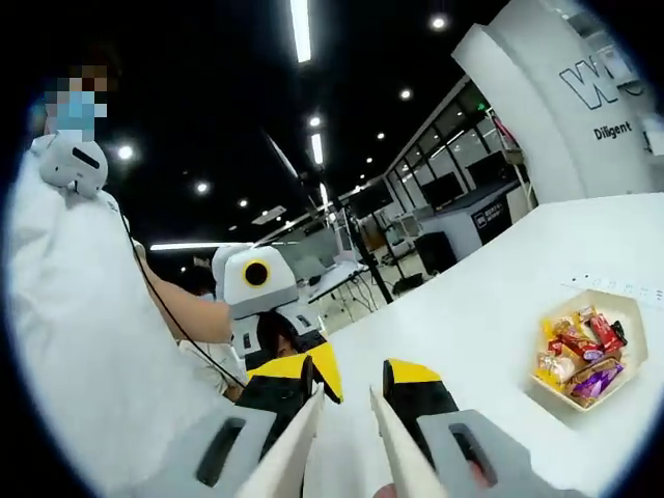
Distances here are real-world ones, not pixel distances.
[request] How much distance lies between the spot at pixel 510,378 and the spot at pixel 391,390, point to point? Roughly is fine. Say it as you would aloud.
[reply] one foot
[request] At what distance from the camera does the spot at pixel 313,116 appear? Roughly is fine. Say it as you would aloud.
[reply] nine feet
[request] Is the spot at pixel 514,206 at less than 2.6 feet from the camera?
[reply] no
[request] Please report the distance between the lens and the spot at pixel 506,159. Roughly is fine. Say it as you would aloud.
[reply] six feet
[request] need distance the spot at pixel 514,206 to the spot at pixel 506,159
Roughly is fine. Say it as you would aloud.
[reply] two feet
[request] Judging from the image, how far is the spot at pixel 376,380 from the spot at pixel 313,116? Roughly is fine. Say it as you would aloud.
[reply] eleven feet
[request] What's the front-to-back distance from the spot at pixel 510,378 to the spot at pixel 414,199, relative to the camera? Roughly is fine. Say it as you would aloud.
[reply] seventeen feet
